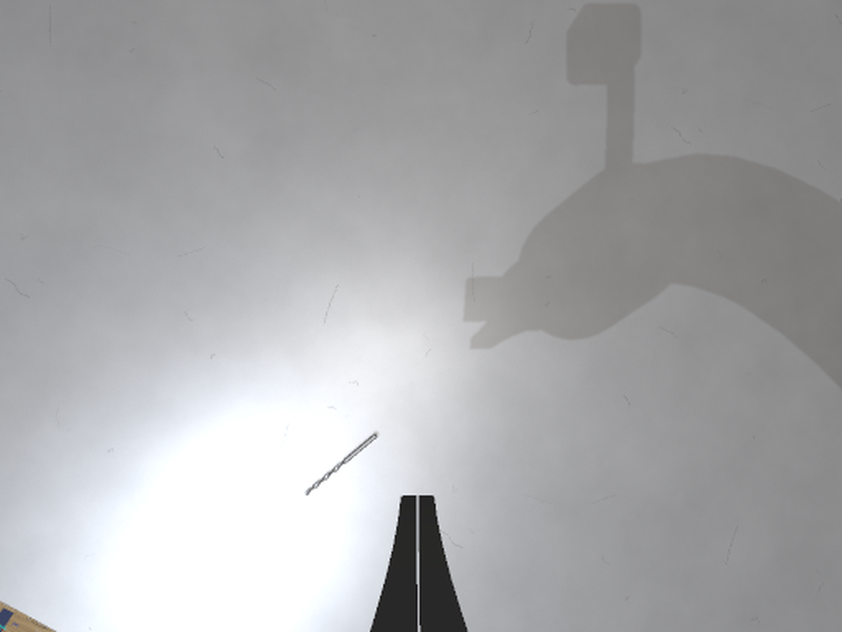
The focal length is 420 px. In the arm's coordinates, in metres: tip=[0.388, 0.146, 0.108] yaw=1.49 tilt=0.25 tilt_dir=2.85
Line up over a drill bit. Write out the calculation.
Drill bit: pixel (344, 461)
Where the gripper would land: (408, 433)
Offset right in the image: about -0.041 m
Offset up in the image: about -0.016 m
Image right, in the arm's axes = (cos(yaw), sin(yaw)) = (cos(1.49), sin(1.49)) = (0.081, 0.997)
Image up, in the arm's axes = (-sin(yaw), cos(yaw)) = (-0.997, 0.081)
Move = offset right * image right + offset up * image up = -0.041 * (0.081, 0.997) + (-0.016) * (-0.997, 0.081) = (0.013, -0.042) m
Goal = tip + move = (0.388, 0.146) + (0.013, -0.042) = (0.401, 0.104) m
Length of the move = sqrt(0.013^2 + (-0.042)^2) = 0.044 m
Lined up to begin with (within 0.02 m)? 0.044 >= 0.02, so no
